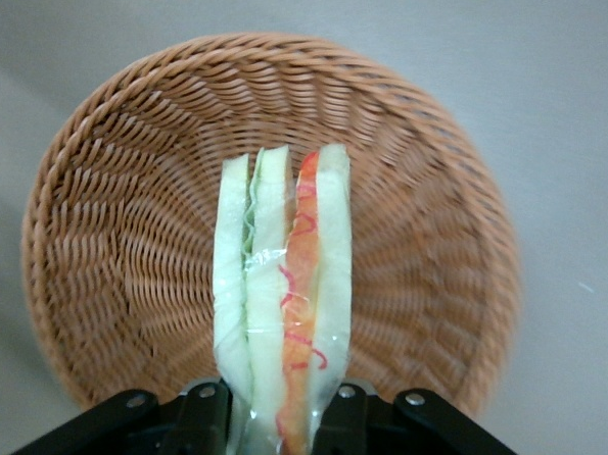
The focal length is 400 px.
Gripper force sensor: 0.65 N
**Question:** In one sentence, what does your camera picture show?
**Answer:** It shows a plastic-wrapped white-bread sandwich between the black fingers of a gripper, above a round wicker basket on a grey surface.

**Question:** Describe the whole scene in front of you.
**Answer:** A round, brown woven basket sits on a plain grey surface. In front of it, two black gripper fingers reach in from the bottom edge on either side of a clear-wrapped sandwich. The sandwich has white bread with an orange-red filling and a thin line of green.

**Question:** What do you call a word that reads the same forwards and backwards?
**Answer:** A palindrome

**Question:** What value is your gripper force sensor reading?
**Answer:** The gripper force sensor reads 0.65 N.

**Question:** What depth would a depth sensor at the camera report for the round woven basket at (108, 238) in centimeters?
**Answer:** 28.1 centimeters

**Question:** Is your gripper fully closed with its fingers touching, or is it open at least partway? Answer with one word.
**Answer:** Open

